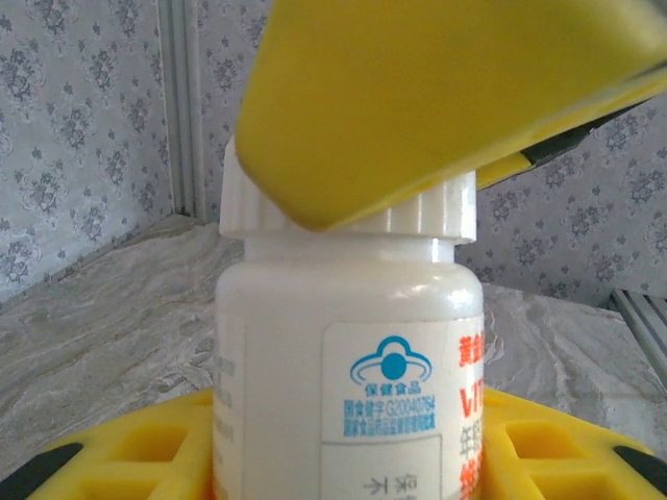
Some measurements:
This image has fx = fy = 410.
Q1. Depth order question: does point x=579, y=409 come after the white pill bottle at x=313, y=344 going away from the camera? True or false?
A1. True

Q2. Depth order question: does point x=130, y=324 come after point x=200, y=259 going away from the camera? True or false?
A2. False

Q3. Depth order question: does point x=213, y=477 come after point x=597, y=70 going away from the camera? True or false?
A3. True

